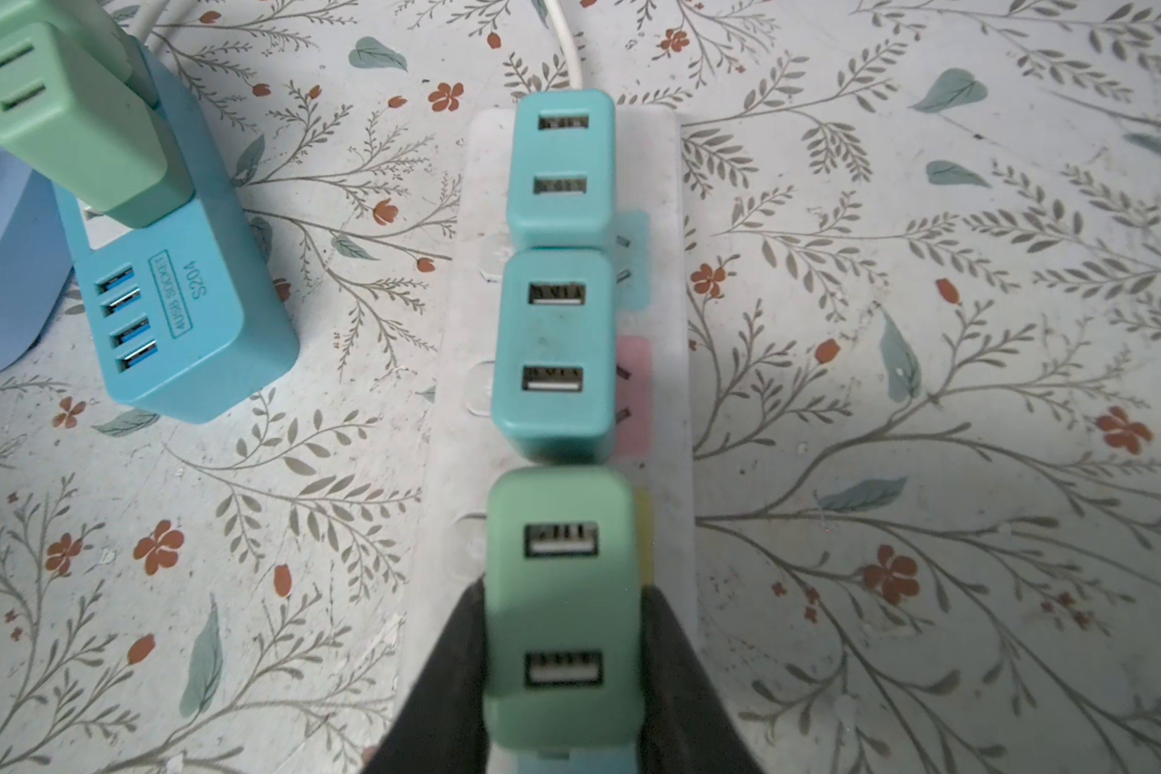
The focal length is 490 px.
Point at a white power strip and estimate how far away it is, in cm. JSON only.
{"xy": [669, 514], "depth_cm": 13.4}
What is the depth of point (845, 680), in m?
0.144
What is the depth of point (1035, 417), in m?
0.163
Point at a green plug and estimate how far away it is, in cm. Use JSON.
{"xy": [563, 551], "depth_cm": 8.1}
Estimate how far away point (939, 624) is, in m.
0.146
